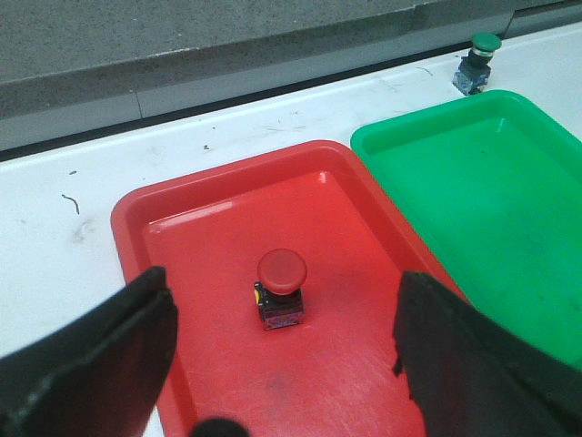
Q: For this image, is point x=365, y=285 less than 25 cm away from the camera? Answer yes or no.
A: No.
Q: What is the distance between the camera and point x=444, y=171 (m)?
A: Around 0.526 m.
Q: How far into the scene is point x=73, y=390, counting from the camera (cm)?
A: It's roughly 6.7 cm from the lens.
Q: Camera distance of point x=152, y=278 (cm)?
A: About 9.8 cm from the camera.
